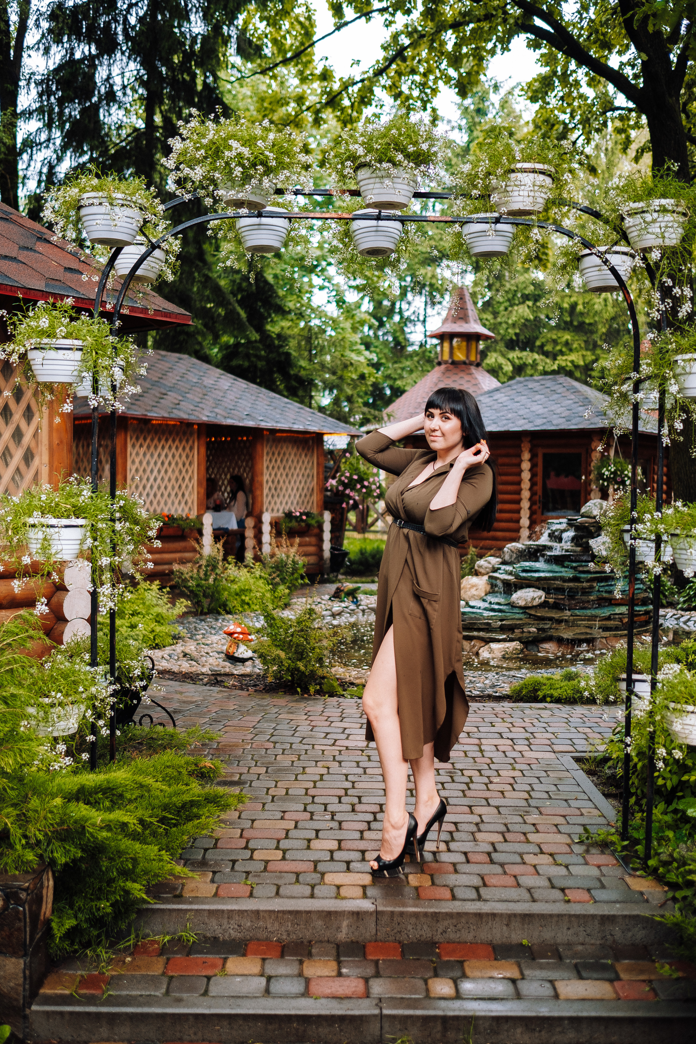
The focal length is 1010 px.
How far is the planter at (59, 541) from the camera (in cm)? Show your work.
Endpoints: (27, 539), (84, 539)
True size ≈ 20.5 cm
Size in the image = 84 − 27 = 57 px
Distance = focal length × true size / size in the image = 1010 × 20.5 / 57 = 363.2 cm
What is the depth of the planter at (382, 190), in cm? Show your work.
Endpoints: (357, 183), (416, 183)
True size ≈ 20.9 cm
Size in the image = 416 − 357 = 59 px
Distance = focal length × true size / size in the image = 1010 × 20.9 / 59 = 357.8 cm
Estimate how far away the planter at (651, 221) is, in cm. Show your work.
Endpoints: (622, 214), (688, 214)
True size ≈ 22.9 cm
Size in the image = 688 − 622 = 66 px
Distance = focal length × true size / size in the image = 1010 × 22.9 / 66 = 350.4 cm
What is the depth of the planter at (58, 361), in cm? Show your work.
Endpoints: (28, 358), (80, 358)
True size ≈ 19.2 cm
Size in the image = 80 − 28 = 52 px
Distance = focal length × true size / size in the image = 1010 × 19.2 / 52 = 372.9 cm
